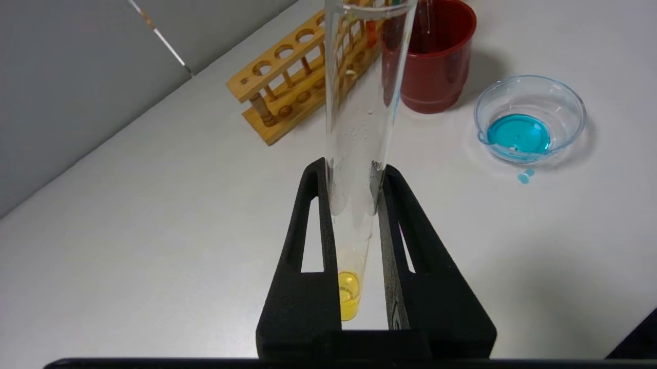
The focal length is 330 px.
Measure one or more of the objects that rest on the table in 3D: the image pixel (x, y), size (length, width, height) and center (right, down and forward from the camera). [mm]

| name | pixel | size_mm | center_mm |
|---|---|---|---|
| clear glass bowl | [523, 119] | [116, 84, 26] | [199, -69, 327] |

